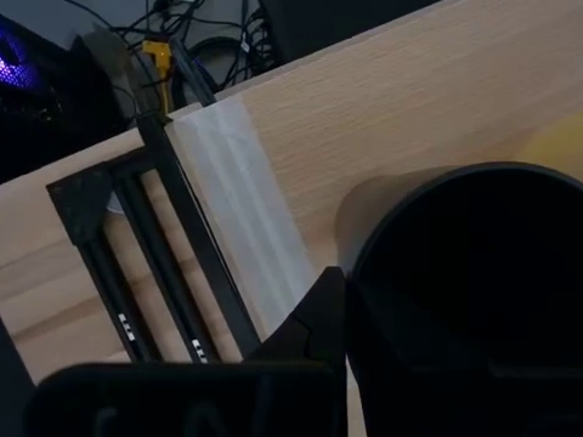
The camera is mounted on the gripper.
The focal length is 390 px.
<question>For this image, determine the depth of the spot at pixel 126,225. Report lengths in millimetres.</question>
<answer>393 millimetres</answer>
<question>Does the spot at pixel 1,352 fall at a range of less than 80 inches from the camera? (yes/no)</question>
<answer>yes</answer>
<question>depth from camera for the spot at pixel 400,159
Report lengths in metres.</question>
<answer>0.235 metres</answer>
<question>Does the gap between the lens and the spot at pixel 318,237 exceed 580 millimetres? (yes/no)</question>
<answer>no</answer>
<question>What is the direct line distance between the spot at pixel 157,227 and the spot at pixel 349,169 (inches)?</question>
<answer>8.8 inches</answer>
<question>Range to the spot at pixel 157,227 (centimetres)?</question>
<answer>38.6 centimetres</answer>
